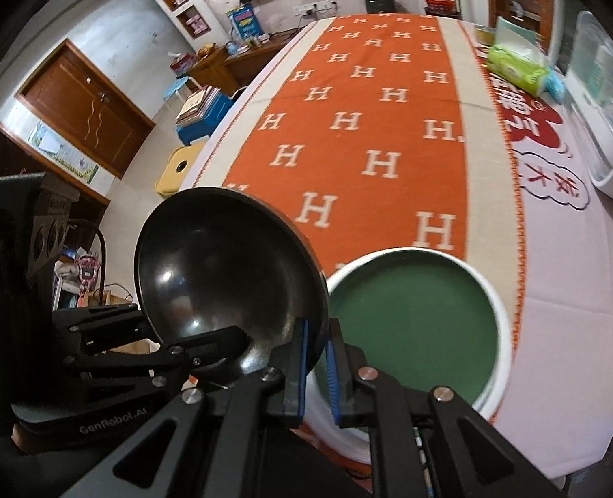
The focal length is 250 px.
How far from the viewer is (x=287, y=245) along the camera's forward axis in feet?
0.429

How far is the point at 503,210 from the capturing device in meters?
0.232

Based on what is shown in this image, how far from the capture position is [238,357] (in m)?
0.142

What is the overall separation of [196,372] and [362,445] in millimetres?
173

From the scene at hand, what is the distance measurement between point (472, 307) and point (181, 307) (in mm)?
237

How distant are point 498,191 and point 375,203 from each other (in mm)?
169

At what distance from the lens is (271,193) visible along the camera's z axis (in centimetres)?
35.5

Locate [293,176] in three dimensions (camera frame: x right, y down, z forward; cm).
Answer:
(-1.9, -10.7, 35.3)

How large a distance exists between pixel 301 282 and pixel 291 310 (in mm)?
19

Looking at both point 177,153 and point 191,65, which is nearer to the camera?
point 177,153

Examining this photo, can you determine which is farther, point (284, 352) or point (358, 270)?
point (358, 270)

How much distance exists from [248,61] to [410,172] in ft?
7.517

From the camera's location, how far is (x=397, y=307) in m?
0.212

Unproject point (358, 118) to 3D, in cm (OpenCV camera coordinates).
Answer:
(8.2, -21.4, 35.9)

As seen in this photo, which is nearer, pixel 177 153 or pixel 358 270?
pixel 358 270

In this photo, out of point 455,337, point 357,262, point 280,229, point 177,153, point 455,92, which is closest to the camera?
point 280,229

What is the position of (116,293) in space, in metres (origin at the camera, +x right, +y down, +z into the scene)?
(-1.624, 0.349, 1.633)

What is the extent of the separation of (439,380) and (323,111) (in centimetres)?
43.2

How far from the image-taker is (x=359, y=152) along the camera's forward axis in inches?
13.01

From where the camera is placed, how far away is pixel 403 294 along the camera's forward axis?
0.697ft

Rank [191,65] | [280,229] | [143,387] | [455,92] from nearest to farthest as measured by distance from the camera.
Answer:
[143,387], [280,229], [455,92], [191,65]

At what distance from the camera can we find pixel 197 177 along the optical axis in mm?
441

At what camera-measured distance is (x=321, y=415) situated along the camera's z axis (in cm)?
20.4
